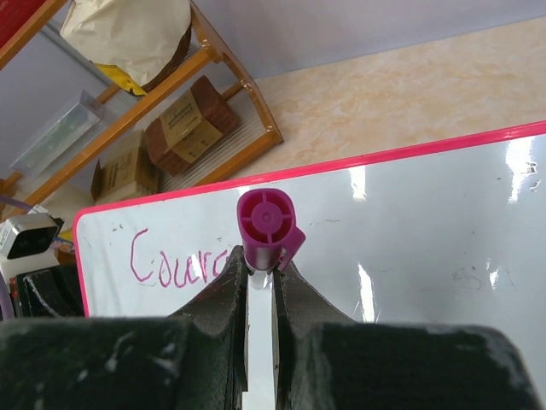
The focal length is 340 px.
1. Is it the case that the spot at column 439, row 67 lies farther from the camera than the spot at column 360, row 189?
Yes.
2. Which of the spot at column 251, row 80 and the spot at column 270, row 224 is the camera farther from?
The spot at column 251, row 80.
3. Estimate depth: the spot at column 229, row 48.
591 millimeters.
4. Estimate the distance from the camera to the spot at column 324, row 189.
195 millimeters.
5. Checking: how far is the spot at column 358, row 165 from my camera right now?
185 millimeters.
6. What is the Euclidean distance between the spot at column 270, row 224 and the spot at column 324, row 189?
115 millimeters.
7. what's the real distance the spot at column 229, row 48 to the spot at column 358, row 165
498 millimeters.
